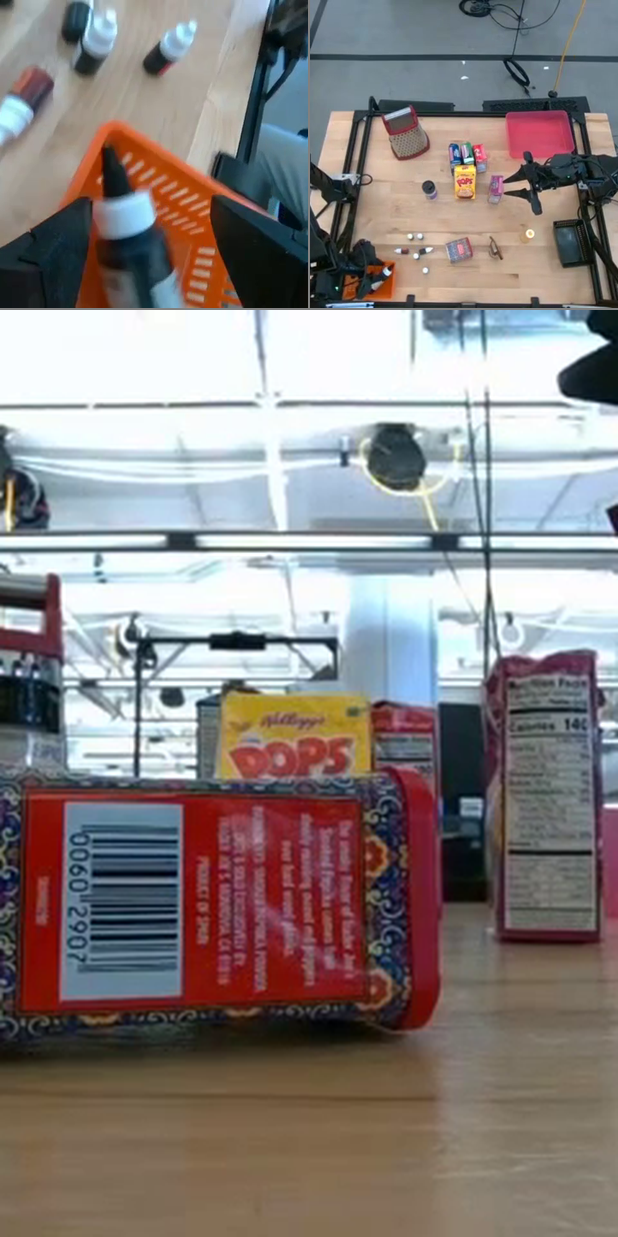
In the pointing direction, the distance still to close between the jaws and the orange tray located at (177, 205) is 35 mm.
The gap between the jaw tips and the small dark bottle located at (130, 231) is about 17 mm.
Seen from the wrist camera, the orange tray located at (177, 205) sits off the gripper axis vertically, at 21 mm down.
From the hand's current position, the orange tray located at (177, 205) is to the right.
